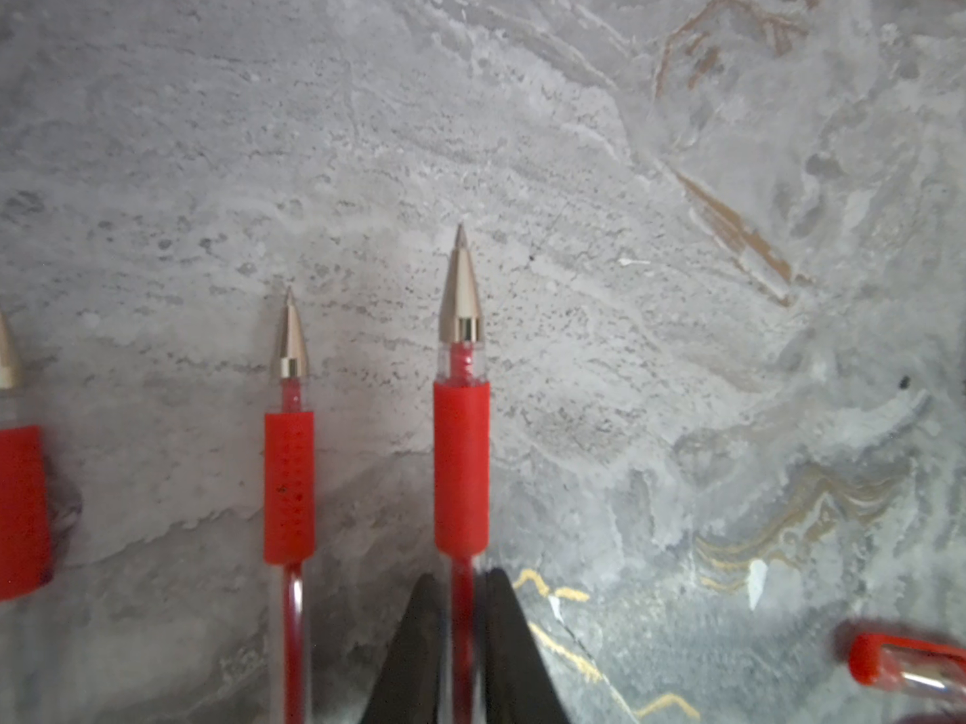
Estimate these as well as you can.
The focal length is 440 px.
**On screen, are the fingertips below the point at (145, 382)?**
Yes.

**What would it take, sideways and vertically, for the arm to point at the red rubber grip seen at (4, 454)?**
Shift it 8.5 centimeters to the left and 3.3 centimeters up.

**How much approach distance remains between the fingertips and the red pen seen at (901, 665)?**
The red pen seen at (901, 665) is 1.2 centimeters ahead.

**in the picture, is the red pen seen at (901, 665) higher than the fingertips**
No.

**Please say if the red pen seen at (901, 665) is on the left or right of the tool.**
Should be right.

